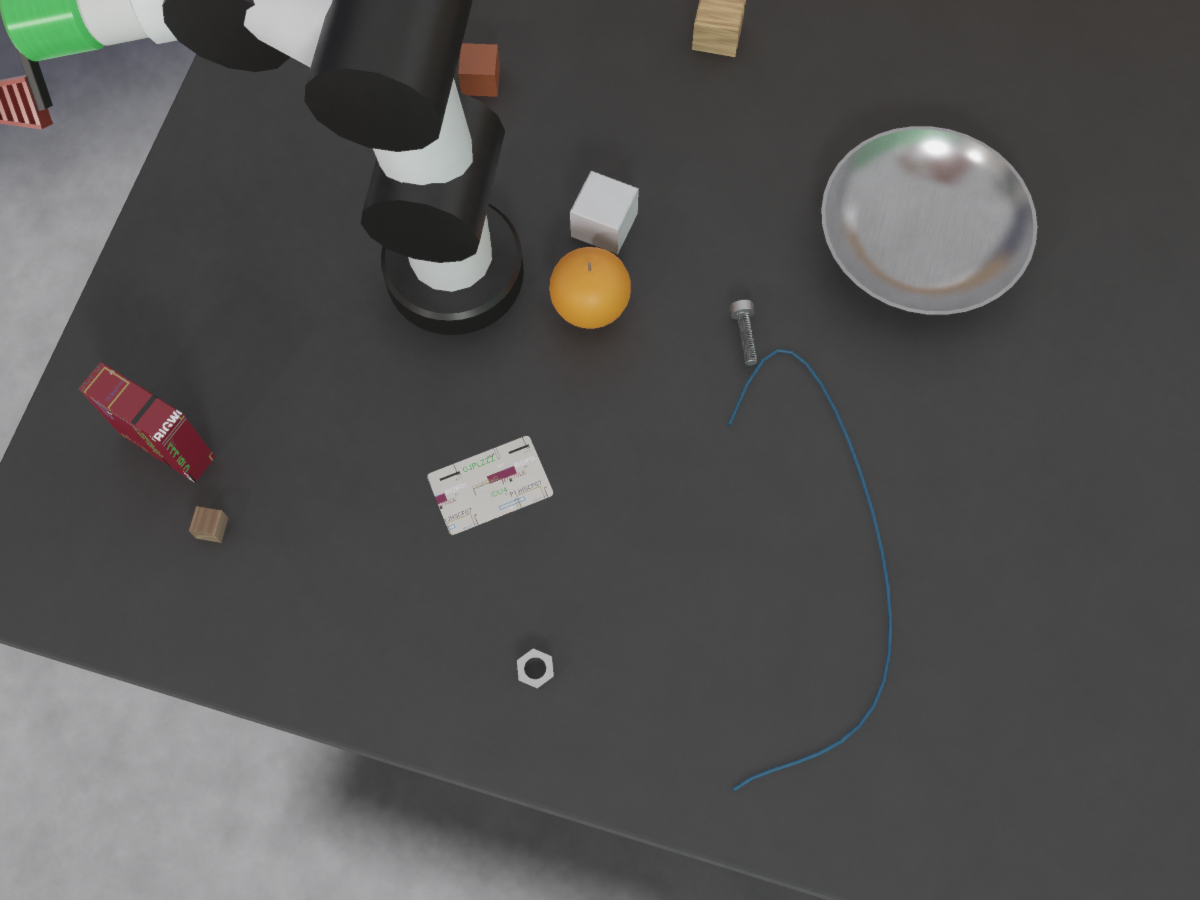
Behind the card near (489, 485), at a greater camera distance, sits pixel (44, 137), by 37.4 inches.
Straight-line distance, the bolt near (743, 318) to pixel (388, 223): 11.9 inches.
As far as I can tell, the cube near (208, 524) is 41.7 inches from the camera.
The bolt near (743, 318) lies at roughly 44.3 inches from the camera.
From where the picture was taken, pixel (493, 270) is about 44.0 inches away.
The card near (489, 485) lies at a distance from the block near (604, 212) of about 9.4 inches.
The block near (604, 212) appears at a camera distance of 44.4 inches.
